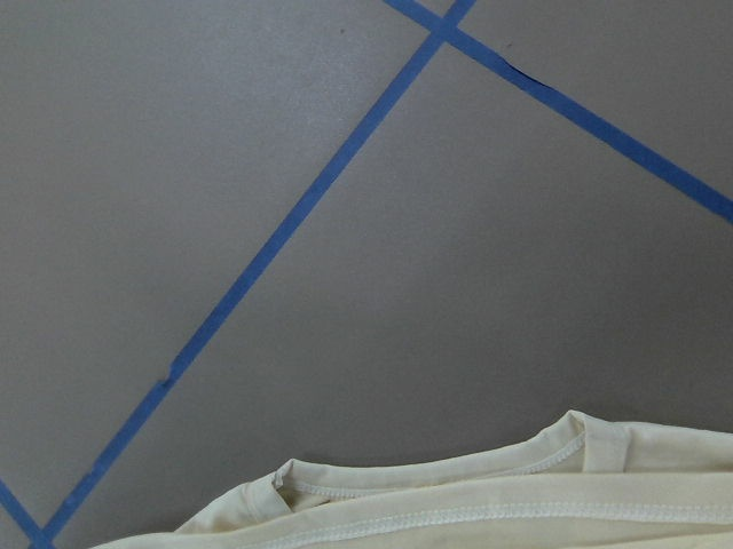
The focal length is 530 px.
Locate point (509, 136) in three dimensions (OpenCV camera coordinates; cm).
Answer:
(7.7, -7.5, 29.0)

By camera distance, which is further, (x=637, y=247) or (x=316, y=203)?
(x=316, y=203)

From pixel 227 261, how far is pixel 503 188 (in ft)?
0.542

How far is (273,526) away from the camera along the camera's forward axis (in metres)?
0.288

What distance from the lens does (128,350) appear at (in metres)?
0.323

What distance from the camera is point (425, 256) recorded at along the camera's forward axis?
11.50 inches

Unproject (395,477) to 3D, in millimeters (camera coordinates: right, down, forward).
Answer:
(15, 107, 277)

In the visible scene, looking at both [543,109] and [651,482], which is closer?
[651,482]

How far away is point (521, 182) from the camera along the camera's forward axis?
0.285 metres

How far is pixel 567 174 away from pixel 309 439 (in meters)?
0.199

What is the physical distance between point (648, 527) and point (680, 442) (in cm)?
4.3

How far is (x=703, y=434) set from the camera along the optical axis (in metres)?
0.249

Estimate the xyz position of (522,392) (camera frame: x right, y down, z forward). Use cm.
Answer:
(7.9, 6.1, 27.1)

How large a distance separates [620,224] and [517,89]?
9.2 cm

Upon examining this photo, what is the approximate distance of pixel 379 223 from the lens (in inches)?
11.84

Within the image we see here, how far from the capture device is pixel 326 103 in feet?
1.045

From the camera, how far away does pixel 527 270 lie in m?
0.278

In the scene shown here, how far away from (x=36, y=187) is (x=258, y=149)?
164mm

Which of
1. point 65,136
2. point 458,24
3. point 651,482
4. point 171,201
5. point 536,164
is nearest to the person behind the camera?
point 651,482

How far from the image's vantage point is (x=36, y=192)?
1.180 feet

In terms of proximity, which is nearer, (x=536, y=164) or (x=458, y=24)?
(x=536, y=164)

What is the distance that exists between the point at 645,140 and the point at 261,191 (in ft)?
0.700

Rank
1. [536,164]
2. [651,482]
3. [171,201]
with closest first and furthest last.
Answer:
[651,482]
[536,164]
[171,201]
